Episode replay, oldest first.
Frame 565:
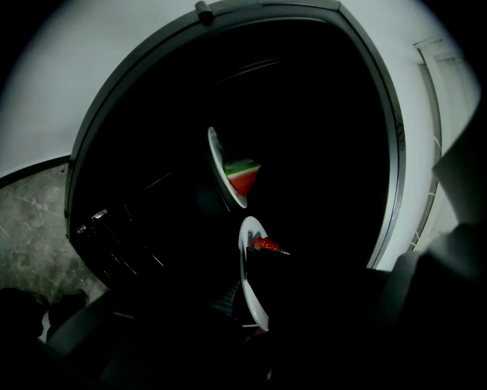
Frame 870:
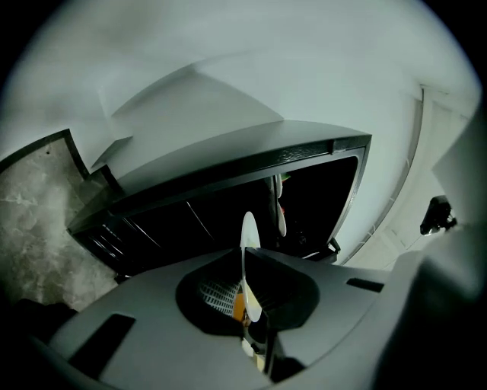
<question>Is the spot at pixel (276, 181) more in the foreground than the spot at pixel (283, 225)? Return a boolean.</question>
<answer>true</answer>
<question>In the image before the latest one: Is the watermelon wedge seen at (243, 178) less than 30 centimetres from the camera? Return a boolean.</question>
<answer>true</answer>
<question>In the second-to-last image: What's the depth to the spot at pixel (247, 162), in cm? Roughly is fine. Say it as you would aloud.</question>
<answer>eighteen centimetres</answer>
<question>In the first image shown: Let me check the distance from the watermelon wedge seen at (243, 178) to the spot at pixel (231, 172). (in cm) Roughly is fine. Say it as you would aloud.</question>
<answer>two centimetres</answer>
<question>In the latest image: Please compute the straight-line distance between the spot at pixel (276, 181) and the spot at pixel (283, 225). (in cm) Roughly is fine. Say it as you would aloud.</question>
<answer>fifteen centimetres</answer>
